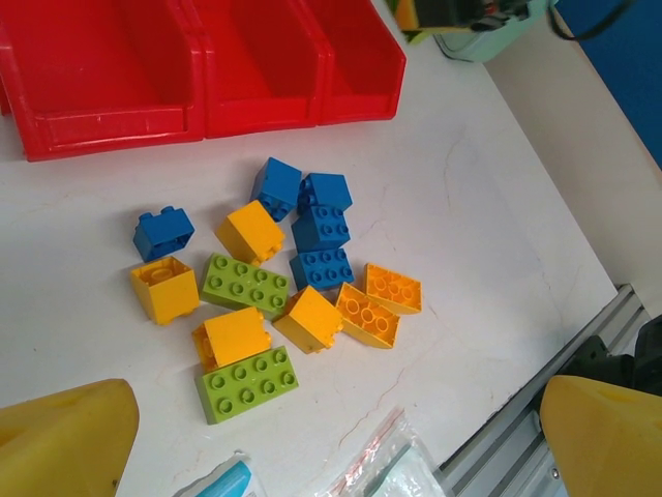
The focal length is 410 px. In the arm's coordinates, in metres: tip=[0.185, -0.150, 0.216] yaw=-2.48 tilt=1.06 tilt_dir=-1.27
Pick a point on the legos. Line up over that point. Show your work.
Legos: pixel (245, 285)
Going straight down, the gripper lands at: (160, 443)
Error right in the image ≈ 0.036 m
Error up in the image ≈ 0.106 m
Image right, in the arm's axes = (cos(yaw), sin(yaw)) = (cos(-2.48), sin(-2.48)) = (-0.789, -0.614)
Image up, in the arm's axes = (-sin(yaw), cos(yaw)) = (0.614, -0.789)
Move = error right · image right + error up · image up = 0.036 · (-0.789, -0.614) + 0.106 · (0.614, -0.789) = (0.037, -0.106) m
Target = tip + move = (0.185, -0.150) + (0.037, -0.106) = (0.222, -0.256) m
Distance to move = √(0.037² + (-0.106)²) = 0.112 m
Already lined up (within 0.02 m)? 0.112 ≥ 0.02, so no
